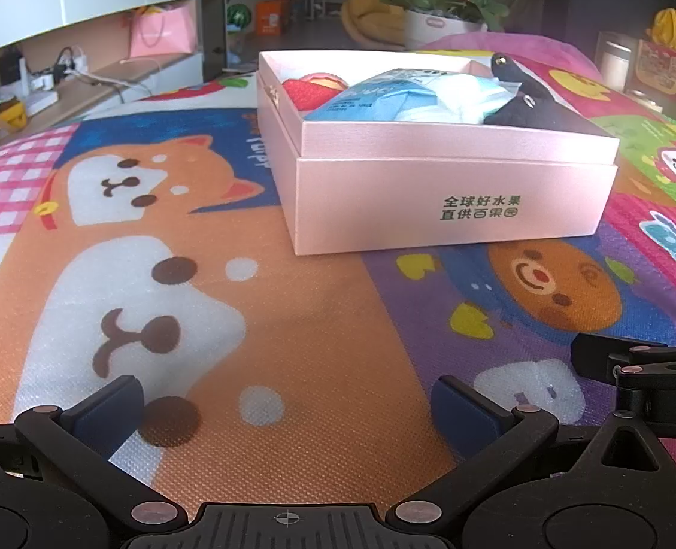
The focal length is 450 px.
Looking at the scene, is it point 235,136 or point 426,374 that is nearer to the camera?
point 426,374

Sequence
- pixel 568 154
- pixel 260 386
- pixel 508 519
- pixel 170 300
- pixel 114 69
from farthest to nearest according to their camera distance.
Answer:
pixel 114 69, pixel 568 154, pixel 170 300, pixel 260 386, pixel 508 519

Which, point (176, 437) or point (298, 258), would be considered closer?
point (176, 437)

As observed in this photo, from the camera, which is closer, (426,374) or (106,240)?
(426,374)

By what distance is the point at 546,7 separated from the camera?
2.030 meters

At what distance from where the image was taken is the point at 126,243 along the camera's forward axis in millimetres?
221

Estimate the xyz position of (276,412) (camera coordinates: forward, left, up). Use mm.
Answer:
(148, 20, -47)

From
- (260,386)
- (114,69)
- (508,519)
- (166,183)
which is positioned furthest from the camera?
(114,69)

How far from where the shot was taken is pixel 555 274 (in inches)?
8.87

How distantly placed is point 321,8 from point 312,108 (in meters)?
5.279

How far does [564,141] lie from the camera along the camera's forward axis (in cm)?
21.3

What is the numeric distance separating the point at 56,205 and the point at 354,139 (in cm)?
20.0

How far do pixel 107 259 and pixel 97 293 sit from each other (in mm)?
27

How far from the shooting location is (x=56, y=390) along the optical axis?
0.467 ft

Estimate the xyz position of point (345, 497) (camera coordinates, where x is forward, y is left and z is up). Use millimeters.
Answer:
(125, -4, -68)

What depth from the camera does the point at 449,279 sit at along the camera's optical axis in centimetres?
21.3

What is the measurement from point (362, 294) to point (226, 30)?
2716 millimetres

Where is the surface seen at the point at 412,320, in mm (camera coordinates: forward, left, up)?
(189, -32, -19)

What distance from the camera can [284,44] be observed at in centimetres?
323.8

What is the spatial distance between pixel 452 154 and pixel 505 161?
0.031m

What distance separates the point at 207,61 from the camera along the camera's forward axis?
227.7cm

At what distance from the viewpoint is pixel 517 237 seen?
0.796ft

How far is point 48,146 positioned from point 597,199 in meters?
0.414
